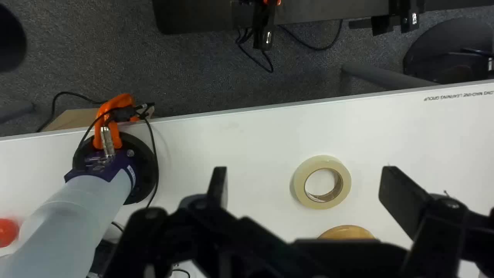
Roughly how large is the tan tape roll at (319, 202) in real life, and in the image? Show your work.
True span ≈ 11.7 cm
Edges: (301, 203), (341, 163)
Apparent span = √((341 - 301)² + (203 - 163)²) = 57 px
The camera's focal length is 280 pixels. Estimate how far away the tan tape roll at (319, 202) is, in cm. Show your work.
Depth = focal length · true span / apparent span = 280 · 11.7 / 57 = 57.5 cm
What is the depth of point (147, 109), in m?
0.559
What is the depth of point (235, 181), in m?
0.595
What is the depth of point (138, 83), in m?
1.340
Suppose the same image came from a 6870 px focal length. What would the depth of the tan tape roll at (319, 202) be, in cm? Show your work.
Depth = focal length · true span / apparent span = 6870 · 11.7 / 57 = 1410.2 cm
